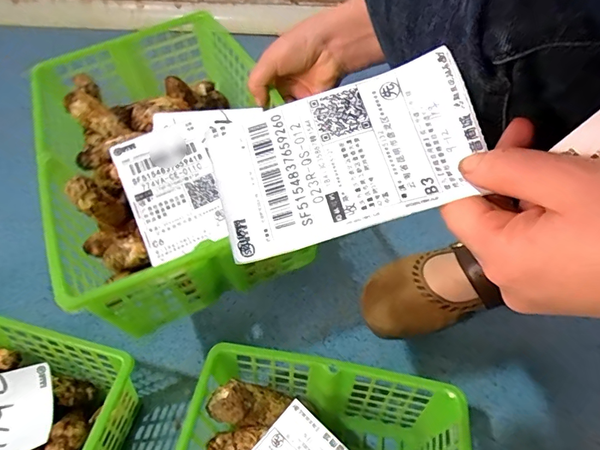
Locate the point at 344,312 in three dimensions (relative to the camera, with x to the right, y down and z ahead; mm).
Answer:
(52, 104, 517)

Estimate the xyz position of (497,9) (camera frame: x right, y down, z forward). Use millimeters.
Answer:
(82, -90, 184)

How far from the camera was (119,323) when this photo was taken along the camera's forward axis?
1.137ft

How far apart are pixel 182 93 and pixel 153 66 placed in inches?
4.67

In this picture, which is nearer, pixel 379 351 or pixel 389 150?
pixel 389 150

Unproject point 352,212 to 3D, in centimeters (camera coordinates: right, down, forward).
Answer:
(2.5, -0.6, 20.5)

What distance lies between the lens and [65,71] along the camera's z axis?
51.7 cm

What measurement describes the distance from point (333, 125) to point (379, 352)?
33.7cm

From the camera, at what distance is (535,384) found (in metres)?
0.46

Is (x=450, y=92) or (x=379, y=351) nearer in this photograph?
(x=450, y=92)

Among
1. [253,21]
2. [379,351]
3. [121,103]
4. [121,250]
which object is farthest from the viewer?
[253,21]

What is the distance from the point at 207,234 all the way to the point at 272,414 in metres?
0.17

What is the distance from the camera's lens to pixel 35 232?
62.1cm

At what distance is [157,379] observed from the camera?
46.5cm

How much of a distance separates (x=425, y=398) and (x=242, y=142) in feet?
0.92

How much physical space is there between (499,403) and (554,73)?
1.187 feet

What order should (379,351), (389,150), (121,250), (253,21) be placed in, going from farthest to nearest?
1. (253,21)
2. (379,351)
3. (121,250)
4. (389,150)

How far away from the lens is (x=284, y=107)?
0.735ft

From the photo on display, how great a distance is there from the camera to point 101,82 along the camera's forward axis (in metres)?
0.53

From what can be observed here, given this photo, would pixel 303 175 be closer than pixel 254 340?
Yes

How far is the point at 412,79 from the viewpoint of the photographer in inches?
8.71

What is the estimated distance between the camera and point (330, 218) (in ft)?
0.67

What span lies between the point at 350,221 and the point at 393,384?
0.718 feet
